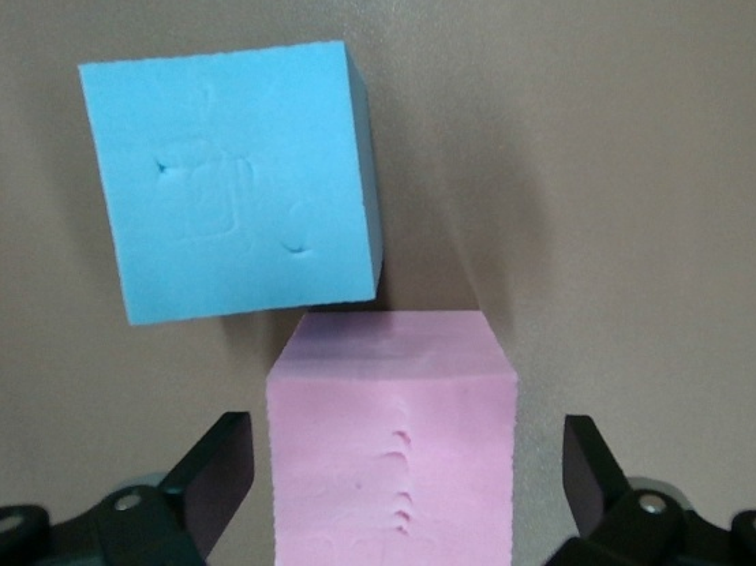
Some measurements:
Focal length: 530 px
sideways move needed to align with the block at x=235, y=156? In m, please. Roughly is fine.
left by 0.04 m

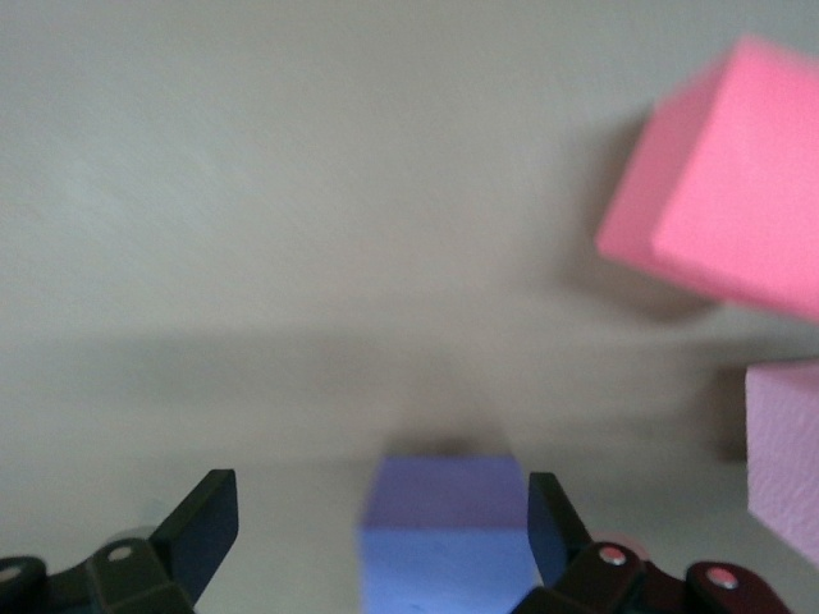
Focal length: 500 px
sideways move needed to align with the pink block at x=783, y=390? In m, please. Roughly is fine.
right by 0.14 m

